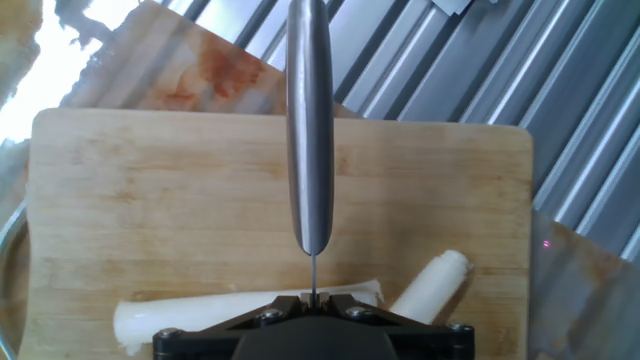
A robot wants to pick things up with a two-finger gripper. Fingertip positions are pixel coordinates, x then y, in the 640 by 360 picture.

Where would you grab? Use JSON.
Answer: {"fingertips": [[404, 261], [460, 305]]}

